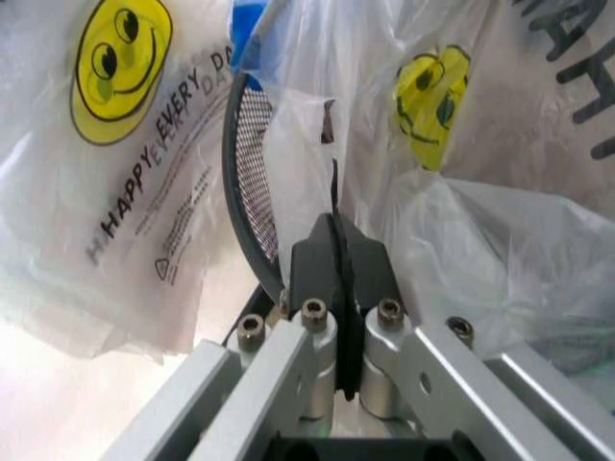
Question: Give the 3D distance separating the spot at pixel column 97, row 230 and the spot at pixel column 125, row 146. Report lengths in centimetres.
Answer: They're about 5.9 centimetres apart.

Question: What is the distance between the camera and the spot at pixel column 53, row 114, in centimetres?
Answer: I'd estimate 22.3 centimetres.

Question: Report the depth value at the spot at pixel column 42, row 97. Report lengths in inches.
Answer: Around 8.5 inches.

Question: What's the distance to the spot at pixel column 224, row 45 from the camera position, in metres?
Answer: Maybe 0.294 metres.

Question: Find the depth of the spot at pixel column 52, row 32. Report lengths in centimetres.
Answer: The depth is 22.1 centimetres.

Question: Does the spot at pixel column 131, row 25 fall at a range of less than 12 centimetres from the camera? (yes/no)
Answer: no

